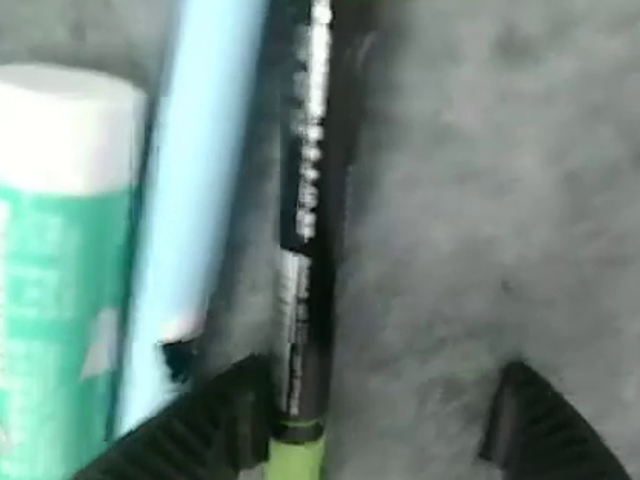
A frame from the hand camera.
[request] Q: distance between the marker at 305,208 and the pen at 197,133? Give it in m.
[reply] Approximately 0.017 m
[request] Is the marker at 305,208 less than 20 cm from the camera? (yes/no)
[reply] Yes
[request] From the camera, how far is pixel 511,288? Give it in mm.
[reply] Approximately 112 mm
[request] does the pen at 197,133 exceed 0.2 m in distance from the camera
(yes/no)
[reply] No
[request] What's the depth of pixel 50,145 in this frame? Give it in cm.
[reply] Approximately 8.7 cm
